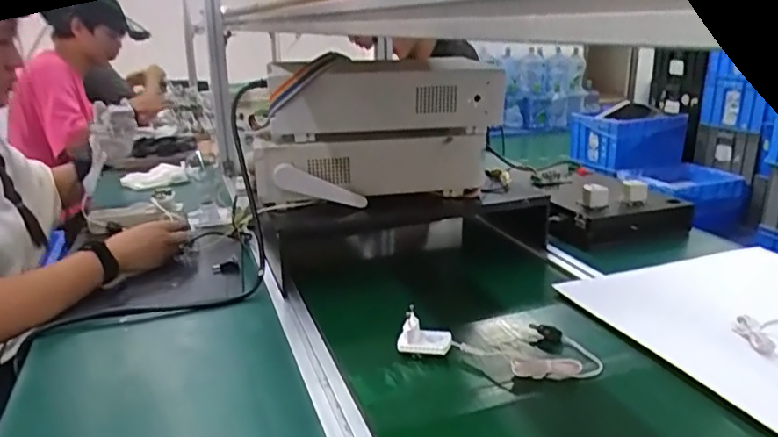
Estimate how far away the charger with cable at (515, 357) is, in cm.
69.4
